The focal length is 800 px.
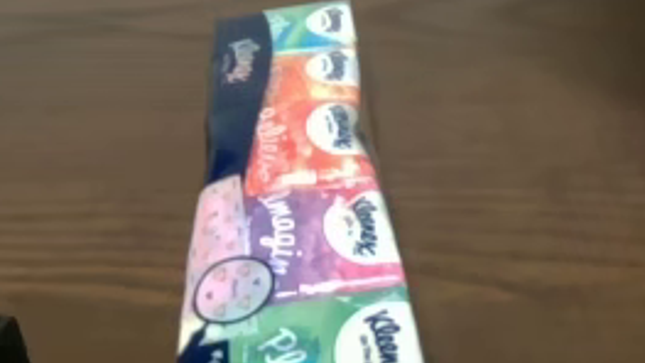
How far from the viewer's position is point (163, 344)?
32.7 centimetres

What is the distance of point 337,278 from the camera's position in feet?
0.87

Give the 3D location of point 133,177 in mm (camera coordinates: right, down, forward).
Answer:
(-94, -3, 415)

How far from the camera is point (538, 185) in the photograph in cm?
37.3

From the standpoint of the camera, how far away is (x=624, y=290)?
0.32 meters

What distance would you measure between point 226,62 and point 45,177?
11.6 centimetres

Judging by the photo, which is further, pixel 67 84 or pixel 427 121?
pixel 67 84

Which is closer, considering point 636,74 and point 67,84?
point 636,74

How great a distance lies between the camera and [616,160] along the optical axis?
381 millimetres

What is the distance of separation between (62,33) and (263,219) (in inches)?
12.87

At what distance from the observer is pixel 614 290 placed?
31.8cm

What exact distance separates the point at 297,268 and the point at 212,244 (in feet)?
0.11

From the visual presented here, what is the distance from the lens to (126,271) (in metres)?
0.36

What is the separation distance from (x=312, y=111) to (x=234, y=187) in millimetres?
51

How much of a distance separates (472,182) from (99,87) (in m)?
0.24

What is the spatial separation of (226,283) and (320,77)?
123mm

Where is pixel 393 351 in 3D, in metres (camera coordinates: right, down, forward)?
(0.022, 0.049, 0.241)

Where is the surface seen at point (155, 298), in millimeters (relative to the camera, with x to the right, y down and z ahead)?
(-68, 47, 347)

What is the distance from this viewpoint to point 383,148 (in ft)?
1.34

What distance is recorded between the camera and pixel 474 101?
0.44 m
